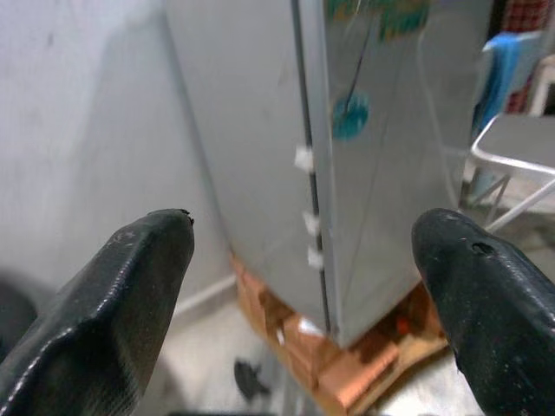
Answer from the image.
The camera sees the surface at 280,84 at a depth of 53.3 cm.
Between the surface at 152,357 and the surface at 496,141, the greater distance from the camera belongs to the surface at 496,141.
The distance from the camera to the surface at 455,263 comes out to 7.9 cm.
